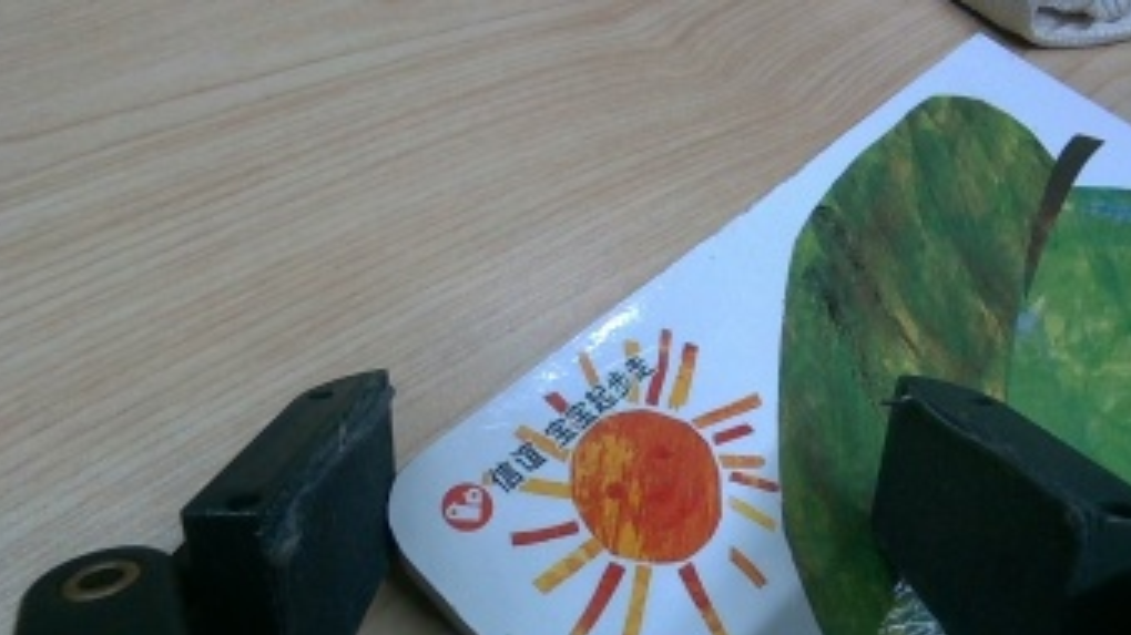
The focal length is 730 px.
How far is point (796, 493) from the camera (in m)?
0.103
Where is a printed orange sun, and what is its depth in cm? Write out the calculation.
Location: (653, 487)
Opposite edges: (524, 480), (749, 495)
Size in pixels = sqrt((749 - 524)**2 + (495 - 480)**2) = 225 px
Physical size ~ 3.2 cm
Depth = focal length * physical size / size in pixels = 730 * 3.2 / 225 = 10.4 cm
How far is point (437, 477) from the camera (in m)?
0.091
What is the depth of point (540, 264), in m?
0.134
